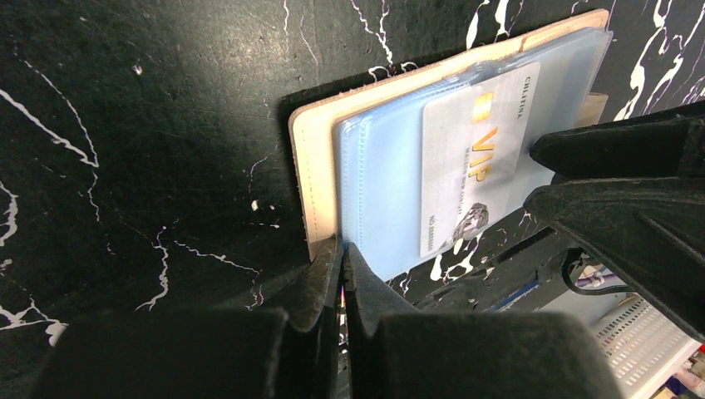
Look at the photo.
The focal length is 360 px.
How far is the spot at pixel [407, 25] from where the picture was taken?
around 114 millimeters
Distance, the spot at pixel [305, 217] to the spot at pixel [566, 177]?
around 145 millimeters
What is the depth value of the spot at pixel [286, 263]?
around 144 millimeters
The spot at pixel [305, 217] vs the spot at pixel [240, 86]: is the first one farther from the camera?
yes
Is the spot at pixel [594, 165] or is the spot at pixel [181, 208] the farther one from the camera?
the spot at pixel [594, 165]
Give me the depth of the spot at pixel [566, 177].
around 188 millimeters
So how far is the spot at pixel [407, 25] from the spot at pixel [181, 208]?
around 91 millimeters
